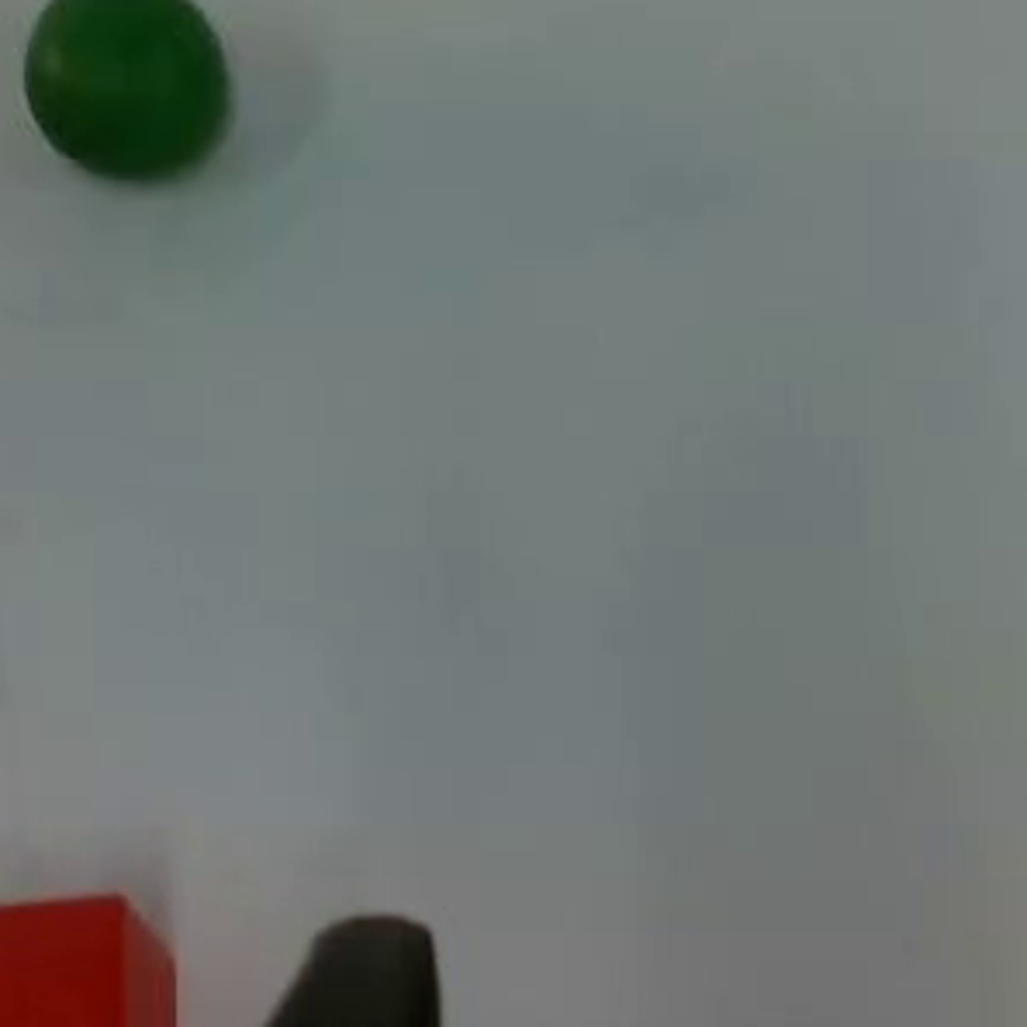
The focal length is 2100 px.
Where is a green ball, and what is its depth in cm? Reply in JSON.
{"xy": [126, 74], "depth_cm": 45.0}
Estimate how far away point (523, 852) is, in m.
0.41
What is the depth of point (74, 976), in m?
0.35
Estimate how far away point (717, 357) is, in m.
0.45
